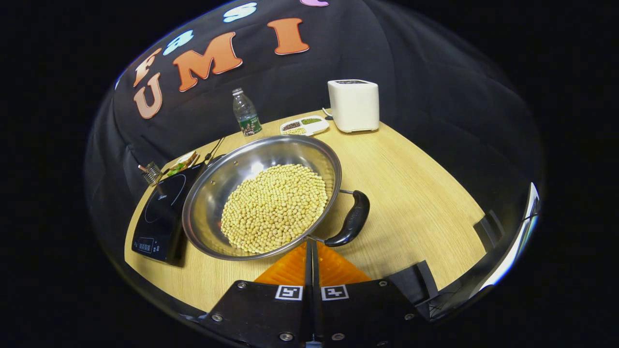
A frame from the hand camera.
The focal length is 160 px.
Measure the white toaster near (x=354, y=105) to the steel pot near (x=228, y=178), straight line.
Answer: 35.8 cm.
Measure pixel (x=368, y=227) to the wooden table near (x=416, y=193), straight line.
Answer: 11.2 cm.
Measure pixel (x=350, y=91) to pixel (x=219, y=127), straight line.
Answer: 68.0 cm.
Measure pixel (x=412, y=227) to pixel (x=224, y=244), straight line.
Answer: 27.4 cm.
